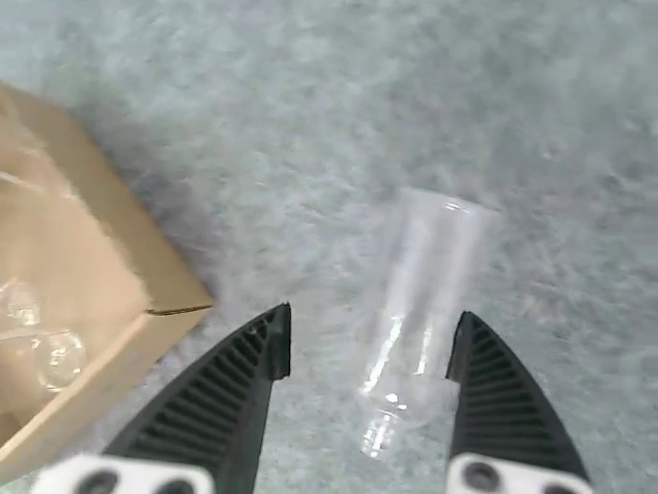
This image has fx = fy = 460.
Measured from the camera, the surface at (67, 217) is 31.8 cm away.
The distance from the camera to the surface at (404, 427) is 22.0 cm.
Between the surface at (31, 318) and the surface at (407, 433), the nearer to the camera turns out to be the surface at (407, 433).
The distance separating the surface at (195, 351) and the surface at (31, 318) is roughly 14.5 cm.
